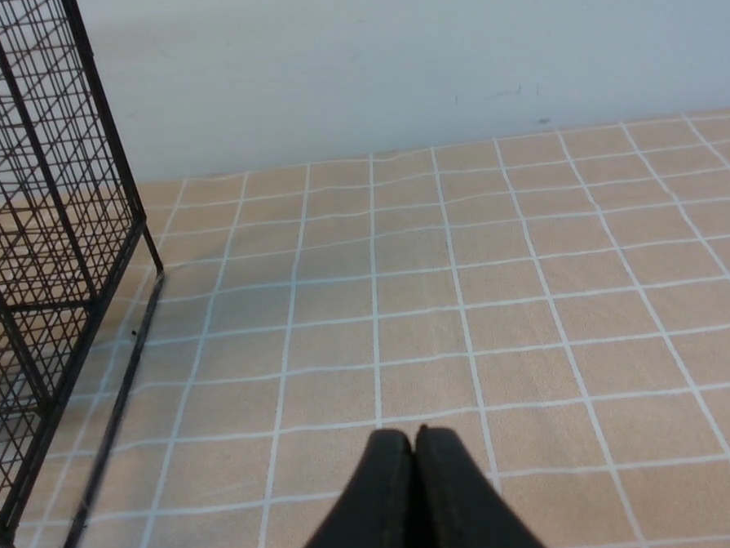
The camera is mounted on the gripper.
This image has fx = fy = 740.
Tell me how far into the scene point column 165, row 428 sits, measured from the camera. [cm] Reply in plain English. 38 cm or so.
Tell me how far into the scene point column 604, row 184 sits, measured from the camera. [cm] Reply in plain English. 51 cm or so.
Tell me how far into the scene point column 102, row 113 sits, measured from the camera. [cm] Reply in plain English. 44 cm or so.
